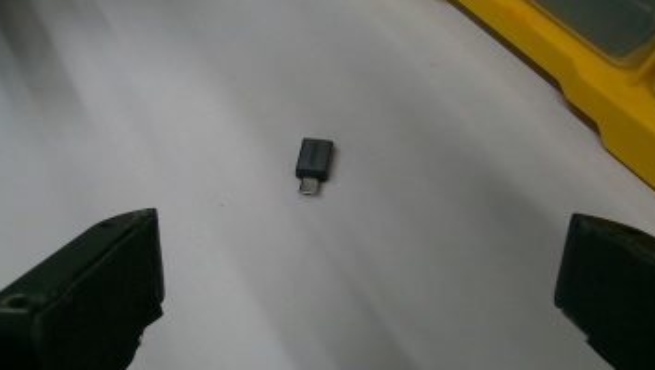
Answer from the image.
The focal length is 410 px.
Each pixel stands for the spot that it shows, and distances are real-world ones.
Distance between the spot at <112, 64> and the spot at <616, 322> please
Round it.
Answer:
0.26m
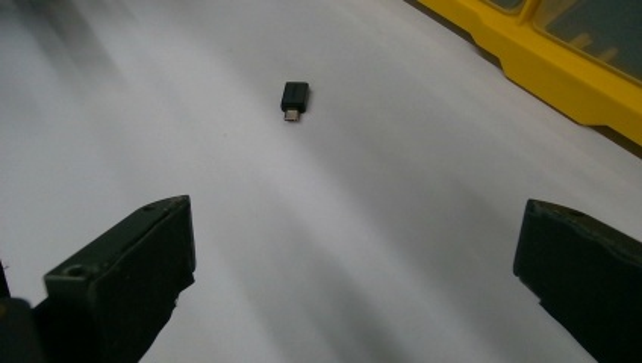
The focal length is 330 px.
Distance between the spot at <468, 279> and the spot at <408, 183> please
Round it.
Answer:
0.05m
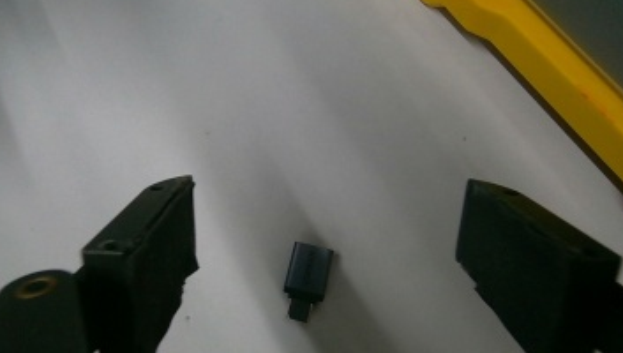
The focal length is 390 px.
Distance between the spot at <327, 119> and the spot at <330, 288> please
Round it.
Answer:
0.07m
